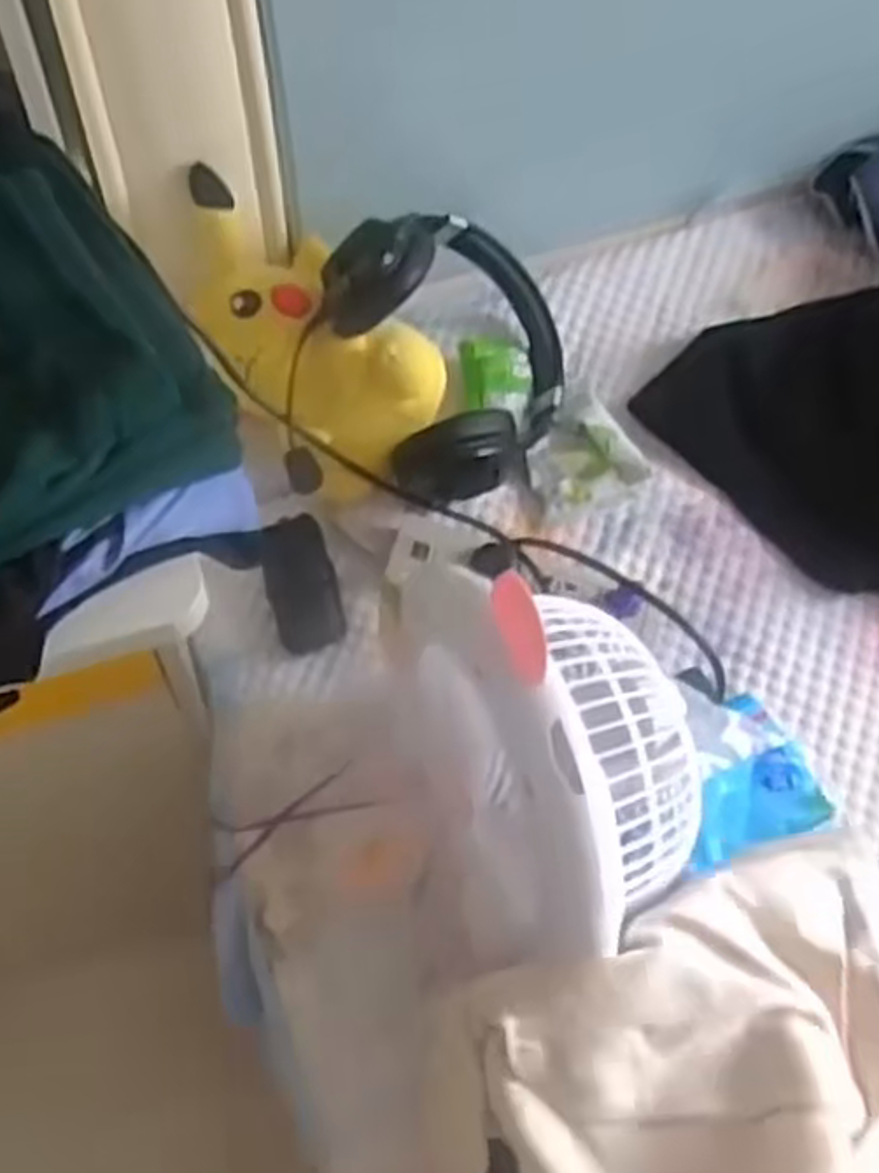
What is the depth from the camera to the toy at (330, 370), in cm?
90.9
